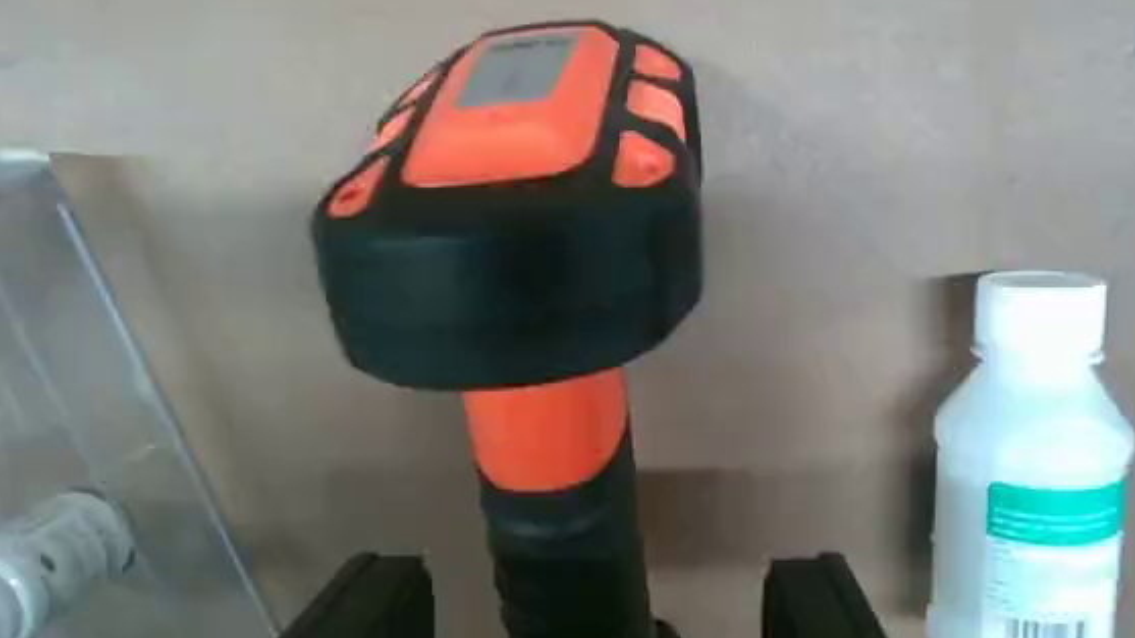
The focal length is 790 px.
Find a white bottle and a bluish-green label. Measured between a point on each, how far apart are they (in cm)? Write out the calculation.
White bottle: pixel (1036, 441), depth: about 18.2 cm
Bluish-green label: pixel (1040, 516), depth: about 18.2 cm
Difference in the image plane: about 1.8 cm
Depth difference = 18.2 - 18.2 = 0.0 cm
Straight-line distance = sqrt(difference in the image plane^2 + depth difference^2) = sqrt(1.8^2 + 0.0^2) = 1.8 cm
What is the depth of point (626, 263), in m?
0.124
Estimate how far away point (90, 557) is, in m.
0.222
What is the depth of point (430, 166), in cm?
13.5
